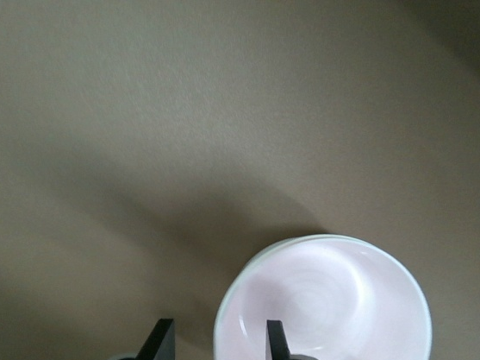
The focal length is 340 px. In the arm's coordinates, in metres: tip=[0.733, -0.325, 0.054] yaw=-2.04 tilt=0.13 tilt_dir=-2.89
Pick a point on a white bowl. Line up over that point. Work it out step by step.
White bowl: pixel (352, 308)
Going straight down, the gripper lands at: (217, 286)
Offset right in the image ~ 0.089 m
Offset up in the image ~ -0.014 m
Image right, in the arm's axes = (cos(yaw), sin(yaw)) = (cos(-2.04), sin(-2.04)) = (-0.452, -0.892)
Image up, in the arm's axes = (-sin(yaw), cos(yaw)) = (0.892, -0.452)
Move = offset right * image right + offset up * image up = 0.089 * (-0.452, -0.892) + (-0.014) * (0.892, -0.452) = (-0.053, -0.073) m
Target = tip + move = (0.733, -0.325) + (-0.053, -0.073) = (0.680, -0.398) m
Length of the move = sqrt((-0.053)**2 + (-0.073)**2) = 0.090 m
Lined up before moving (within 0.02 m)? 0.090 >= 0.02, so no
